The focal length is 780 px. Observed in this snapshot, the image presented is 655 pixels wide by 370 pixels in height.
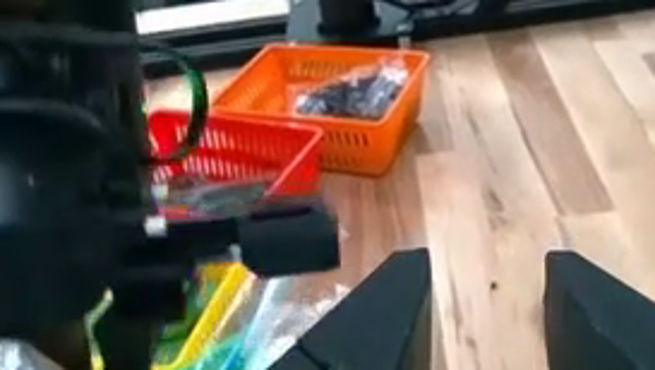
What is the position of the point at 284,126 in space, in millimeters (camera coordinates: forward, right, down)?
(598, -31, -45)

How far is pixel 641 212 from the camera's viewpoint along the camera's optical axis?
20.76 inches

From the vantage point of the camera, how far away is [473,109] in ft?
2.231

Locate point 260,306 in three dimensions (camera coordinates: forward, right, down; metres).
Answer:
(0.415, -0.033, 0.063)

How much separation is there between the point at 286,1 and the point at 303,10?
9.9cm

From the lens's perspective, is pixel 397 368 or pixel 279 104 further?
pixel 279 104

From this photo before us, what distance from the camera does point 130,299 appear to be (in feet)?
0.913

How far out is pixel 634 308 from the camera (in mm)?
81

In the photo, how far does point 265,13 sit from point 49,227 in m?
0.721

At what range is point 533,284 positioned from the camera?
49.1 centimetres

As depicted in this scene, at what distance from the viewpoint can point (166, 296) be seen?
282 millimetres

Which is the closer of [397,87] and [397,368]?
[397,368]

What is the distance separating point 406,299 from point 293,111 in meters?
0.583

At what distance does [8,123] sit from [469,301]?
1.064 ft

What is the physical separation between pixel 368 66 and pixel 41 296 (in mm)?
492

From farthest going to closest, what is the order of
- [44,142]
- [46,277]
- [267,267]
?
[267,267]
[44,142]
[46,277]

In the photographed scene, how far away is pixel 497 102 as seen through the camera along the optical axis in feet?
2.233

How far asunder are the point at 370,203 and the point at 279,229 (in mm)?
320

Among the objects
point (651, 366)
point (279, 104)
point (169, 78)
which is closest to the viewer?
point (651, 366)

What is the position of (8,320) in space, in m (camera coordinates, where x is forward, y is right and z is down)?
(0.220, -0.084, 0.036)

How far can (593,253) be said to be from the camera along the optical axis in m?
0.503

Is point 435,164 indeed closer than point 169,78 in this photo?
Yes

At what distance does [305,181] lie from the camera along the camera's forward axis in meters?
0.583
